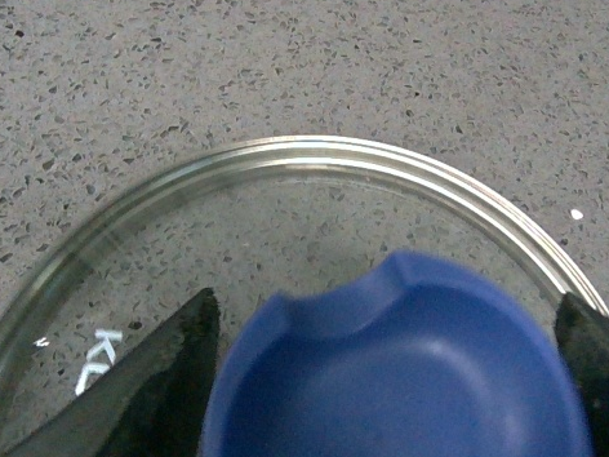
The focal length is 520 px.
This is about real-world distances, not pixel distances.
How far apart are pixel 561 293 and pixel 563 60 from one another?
0.10 m

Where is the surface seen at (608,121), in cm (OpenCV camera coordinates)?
(11.4, -4.0, 18.5)

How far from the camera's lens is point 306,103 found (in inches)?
6.53

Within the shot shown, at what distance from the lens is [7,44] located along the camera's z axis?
0.16m

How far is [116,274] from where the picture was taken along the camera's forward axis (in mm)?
132

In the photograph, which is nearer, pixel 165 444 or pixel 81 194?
pixel 165 444

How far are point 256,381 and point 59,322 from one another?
71 millimetres

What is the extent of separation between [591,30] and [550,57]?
31 mm

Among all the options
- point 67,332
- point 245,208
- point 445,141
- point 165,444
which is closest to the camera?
point 165,444

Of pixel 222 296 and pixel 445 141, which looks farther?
pixel 445 141

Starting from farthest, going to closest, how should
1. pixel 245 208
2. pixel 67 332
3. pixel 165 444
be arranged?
pixel 245 208 → pixel 67 332 → pixel 165 444

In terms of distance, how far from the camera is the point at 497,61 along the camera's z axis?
189 mm

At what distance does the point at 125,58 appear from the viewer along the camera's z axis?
163 mm

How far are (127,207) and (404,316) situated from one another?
0.08 m

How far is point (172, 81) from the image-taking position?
0.529 ft

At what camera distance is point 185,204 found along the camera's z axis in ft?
0.47

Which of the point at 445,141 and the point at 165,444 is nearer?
the point at 165,444

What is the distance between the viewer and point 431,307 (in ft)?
0.28

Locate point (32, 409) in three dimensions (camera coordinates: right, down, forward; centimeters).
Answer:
(-5.9, 4.0, 11.6)

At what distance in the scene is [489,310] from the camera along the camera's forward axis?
8.2 cm

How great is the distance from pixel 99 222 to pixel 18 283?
23mm

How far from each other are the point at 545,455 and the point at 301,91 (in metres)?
0.13

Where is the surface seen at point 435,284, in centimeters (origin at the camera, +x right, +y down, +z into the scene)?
(2.1, 0.9, 8.2)
